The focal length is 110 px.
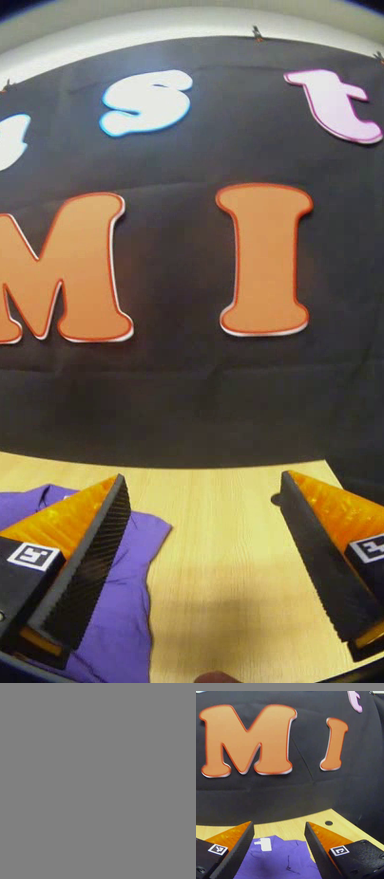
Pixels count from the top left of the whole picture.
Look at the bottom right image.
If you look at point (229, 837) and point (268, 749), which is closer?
point (229, 837)

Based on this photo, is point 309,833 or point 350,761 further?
point 350,761

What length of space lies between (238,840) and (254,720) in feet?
1.434

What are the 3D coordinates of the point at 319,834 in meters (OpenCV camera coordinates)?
(0.037, 0.067, 0.114)

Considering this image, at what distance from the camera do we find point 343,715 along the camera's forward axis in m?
0.406

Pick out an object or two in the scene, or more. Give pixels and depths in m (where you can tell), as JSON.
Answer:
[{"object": "white neck label", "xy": [265, 844], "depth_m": 0.509}, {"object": "purple garment", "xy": [276, 866]}, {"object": "wooden table", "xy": [293, 828], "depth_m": 0.667}]

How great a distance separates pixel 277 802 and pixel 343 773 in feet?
1.424

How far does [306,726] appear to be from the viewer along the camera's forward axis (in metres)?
0.404

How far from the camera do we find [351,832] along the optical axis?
588 millimetres

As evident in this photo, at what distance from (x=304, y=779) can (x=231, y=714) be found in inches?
18.70

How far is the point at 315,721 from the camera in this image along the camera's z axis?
1.309ft

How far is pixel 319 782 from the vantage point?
1.900 ft

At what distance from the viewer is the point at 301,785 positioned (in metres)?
0.551

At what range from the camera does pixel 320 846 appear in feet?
0.283

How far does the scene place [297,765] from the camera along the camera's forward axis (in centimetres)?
48.3

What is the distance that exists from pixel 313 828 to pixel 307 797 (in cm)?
49.0

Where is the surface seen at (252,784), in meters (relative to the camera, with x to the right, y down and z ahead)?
(-0.174, -0.003, 0.473)
